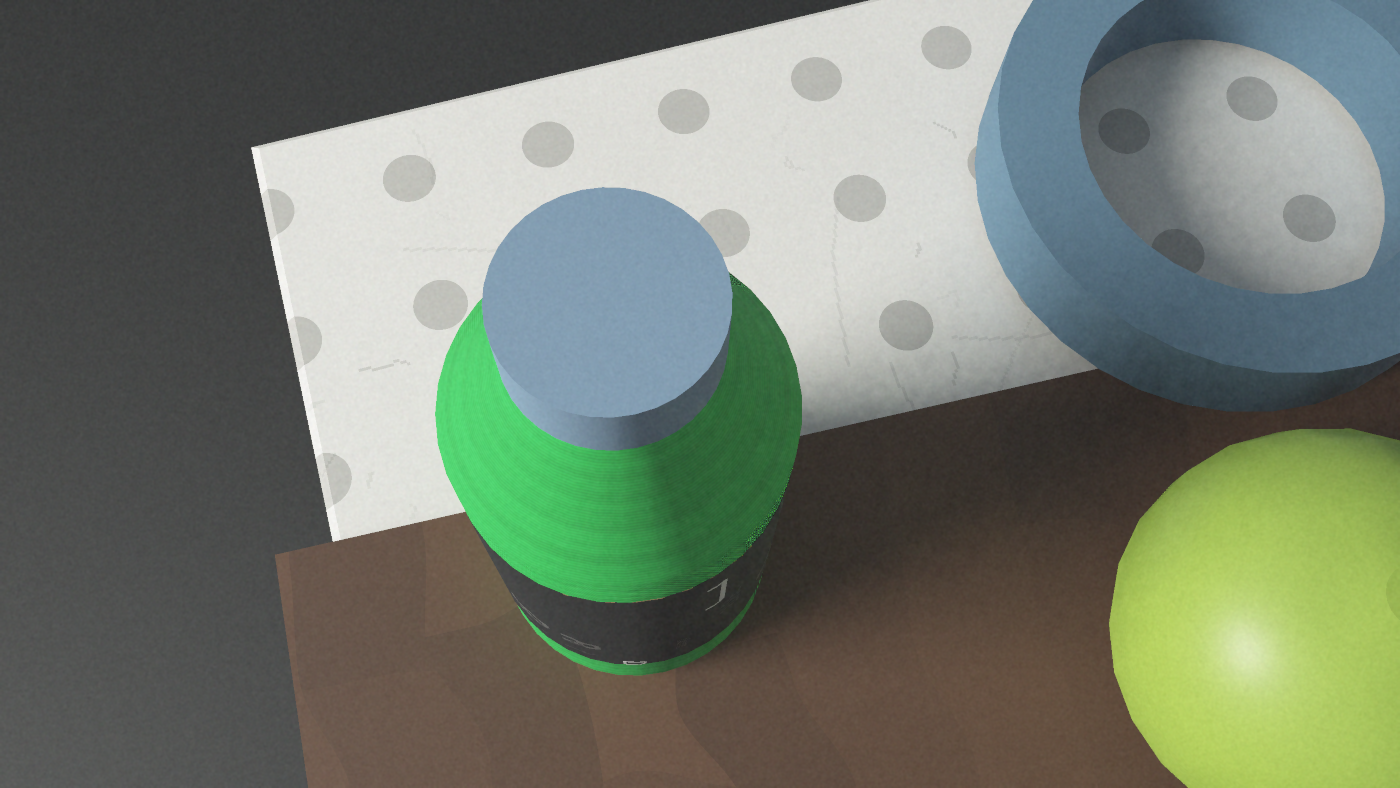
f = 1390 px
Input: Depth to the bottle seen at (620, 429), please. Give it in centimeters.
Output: Approximately 16.6 centimeters.
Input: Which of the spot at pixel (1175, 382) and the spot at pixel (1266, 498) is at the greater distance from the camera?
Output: The spot at pixel (1175, 382), by depth.
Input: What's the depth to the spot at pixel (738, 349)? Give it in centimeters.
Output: The depth is 18.7 centimeters.
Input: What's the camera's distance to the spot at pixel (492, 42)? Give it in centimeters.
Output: 103.0 centimeters.
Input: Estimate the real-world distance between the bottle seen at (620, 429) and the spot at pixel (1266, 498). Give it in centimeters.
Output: Estimated: 12.2 centimeters.
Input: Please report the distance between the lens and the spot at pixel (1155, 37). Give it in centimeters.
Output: I'd estimate 32.5 centimeters.
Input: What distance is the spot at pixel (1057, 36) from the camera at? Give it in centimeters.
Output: I'd say 30.0 centimeters.
